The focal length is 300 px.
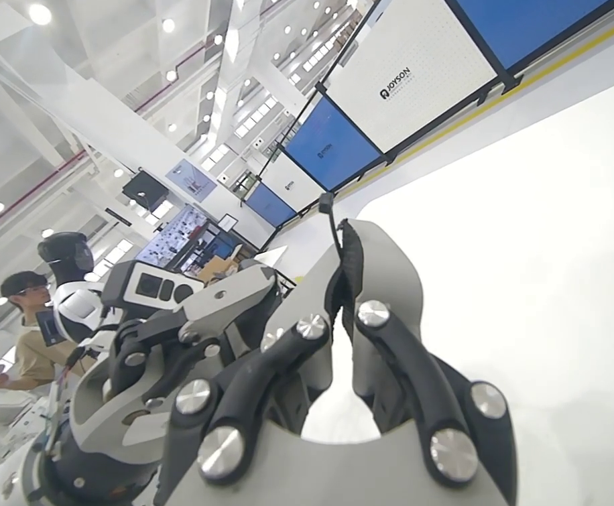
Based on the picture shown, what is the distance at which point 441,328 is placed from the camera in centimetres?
28.3

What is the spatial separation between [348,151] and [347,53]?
3.350 ft

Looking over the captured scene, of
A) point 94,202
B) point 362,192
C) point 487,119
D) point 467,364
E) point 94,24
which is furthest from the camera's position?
point 94,202

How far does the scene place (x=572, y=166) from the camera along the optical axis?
251 millimetres

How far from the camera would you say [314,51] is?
569.2cm

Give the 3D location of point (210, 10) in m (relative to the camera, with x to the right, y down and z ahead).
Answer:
(-1.414, -3.733, 4.789)

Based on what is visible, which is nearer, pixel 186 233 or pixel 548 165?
pixel 548 165

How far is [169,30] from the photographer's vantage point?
4.65 metres

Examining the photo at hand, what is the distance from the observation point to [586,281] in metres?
0.18

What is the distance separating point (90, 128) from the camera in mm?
3842

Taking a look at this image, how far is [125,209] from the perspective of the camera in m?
5.32

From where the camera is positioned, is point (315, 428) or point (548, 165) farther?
point (315, 428)

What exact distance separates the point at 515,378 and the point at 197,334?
0.21 meters

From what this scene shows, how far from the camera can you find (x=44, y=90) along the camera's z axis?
357.5 centimetres

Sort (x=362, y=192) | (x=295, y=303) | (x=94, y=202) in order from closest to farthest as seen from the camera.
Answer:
1. (x=295, y=303)
2. (x=362, y=192)
3. (x=94, y=202)

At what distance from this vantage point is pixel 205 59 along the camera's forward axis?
547.7cm

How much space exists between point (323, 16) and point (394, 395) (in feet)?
23.48

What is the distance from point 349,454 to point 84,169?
6156 millimetres

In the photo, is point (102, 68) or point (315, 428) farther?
point (102, 68)

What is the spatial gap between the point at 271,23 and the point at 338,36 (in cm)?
123.9

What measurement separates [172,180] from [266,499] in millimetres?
4589

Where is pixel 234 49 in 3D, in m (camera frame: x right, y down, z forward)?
(-1.181, -3.554, 5.363)

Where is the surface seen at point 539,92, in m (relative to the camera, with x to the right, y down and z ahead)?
(1.382, -0.963, 1.500)
